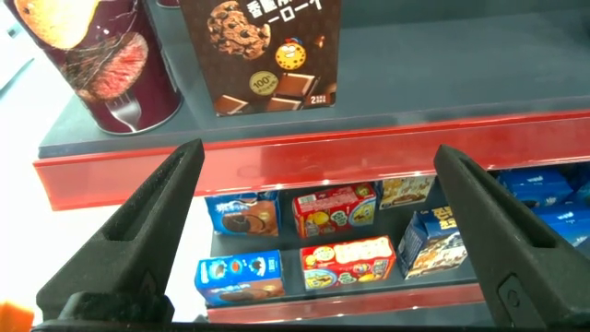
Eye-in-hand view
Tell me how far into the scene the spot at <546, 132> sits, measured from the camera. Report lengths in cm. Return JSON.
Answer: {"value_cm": 20.7}
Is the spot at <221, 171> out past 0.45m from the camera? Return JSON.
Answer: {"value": false}
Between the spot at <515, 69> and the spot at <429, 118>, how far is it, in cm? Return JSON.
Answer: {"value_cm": 9.5}
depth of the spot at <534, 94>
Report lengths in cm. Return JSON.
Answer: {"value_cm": 21.0}
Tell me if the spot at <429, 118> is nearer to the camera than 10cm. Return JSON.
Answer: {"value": false}
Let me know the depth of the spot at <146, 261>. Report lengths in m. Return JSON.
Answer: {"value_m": 0.078}
